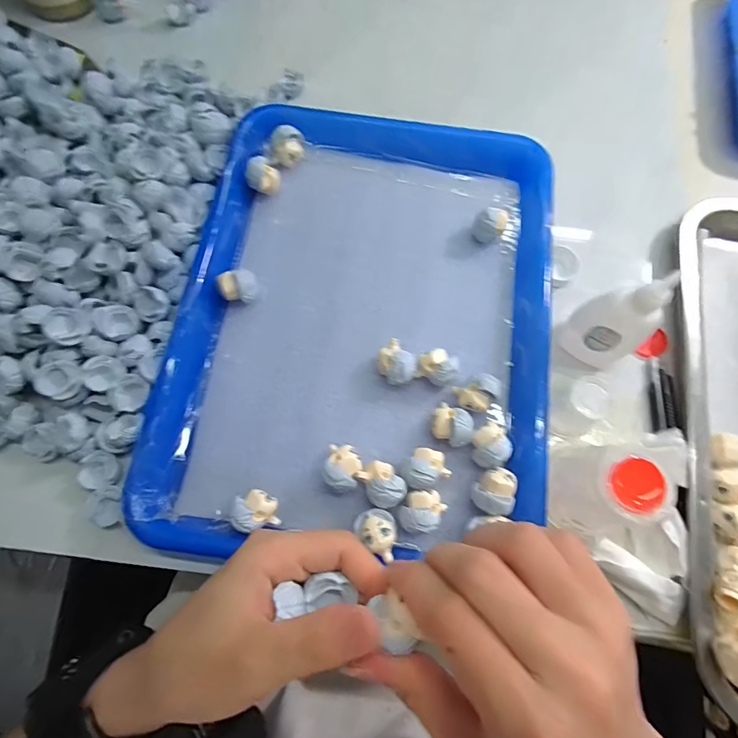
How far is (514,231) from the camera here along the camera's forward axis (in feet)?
1.070

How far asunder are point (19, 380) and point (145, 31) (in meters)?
0.346

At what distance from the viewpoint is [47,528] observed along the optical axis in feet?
0.872

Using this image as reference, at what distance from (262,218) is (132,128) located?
12.1 centimetres

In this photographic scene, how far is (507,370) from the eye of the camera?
0.296 m

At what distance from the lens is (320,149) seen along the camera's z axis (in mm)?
337

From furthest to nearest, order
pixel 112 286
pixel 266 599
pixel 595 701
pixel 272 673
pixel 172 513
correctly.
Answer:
pixel 112 286, pixel 172 513, pixel 266 599, pixel 272 673, pixel 595 701

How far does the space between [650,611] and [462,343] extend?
0.198m

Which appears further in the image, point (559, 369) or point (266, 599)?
point (559, 369)

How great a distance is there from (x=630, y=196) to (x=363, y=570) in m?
0.360

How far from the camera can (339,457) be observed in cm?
25.5

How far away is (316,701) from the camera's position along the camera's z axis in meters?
0.271

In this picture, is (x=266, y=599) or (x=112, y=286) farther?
(x=112, y=286)

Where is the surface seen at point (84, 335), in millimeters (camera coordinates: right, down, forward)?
(-183, -22, 270)

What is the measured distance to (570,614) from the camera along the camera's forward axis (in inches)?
5.45

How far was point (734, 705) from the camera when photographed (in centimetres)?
22.7

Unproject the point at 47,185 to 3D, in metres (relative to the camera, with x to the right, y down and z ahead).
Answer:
(-0.236, -0.135, 0.307)

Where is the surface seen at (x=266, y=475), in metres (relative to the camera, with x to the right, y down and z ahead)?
(-0.066, 0.069, 0.271)

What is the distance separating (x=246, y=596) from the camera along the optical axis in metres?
0.172

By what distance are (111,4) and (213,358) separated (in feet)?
1.186

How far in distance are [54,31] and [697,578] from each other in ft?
2.157

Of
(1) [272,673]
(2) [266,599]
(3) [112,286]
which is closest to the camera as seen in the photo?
(1) [272,673]

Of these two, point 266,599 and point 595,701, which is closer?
point 595,701
